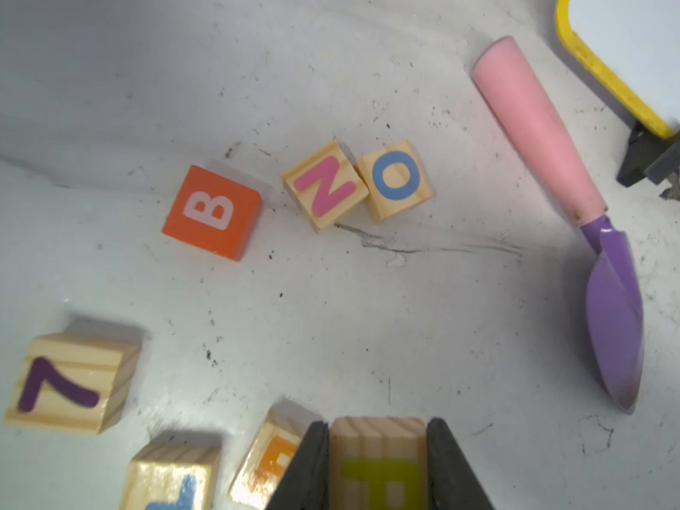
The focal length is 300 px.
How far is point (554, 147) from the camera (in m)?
0.16
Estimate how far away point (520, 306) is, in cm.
17.3
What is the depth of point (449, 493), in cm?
6.7
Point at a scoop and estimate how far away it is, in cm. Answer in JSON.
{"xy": [504, 77], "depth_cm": 16.6}
